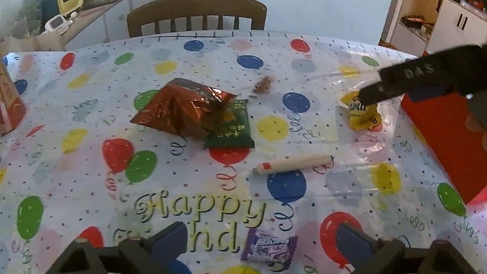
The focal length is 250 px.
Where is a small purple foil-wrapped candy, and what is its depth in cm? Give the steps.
Position in the image: (265, 247)
Endpoints: (245, 242), (293, 253)
Size in the image = √((293 - 245)² + (253 - 242)²) = 49 px
Actual size ≈ 3.8 cm
Distance = focal length · actual size / size in the image = 250 · 3.8 / 49 = 19.4 cm
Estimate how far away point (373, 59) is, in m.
0.462
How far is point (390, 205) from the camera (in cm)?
22.7
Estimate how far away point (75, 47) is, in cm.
46.8
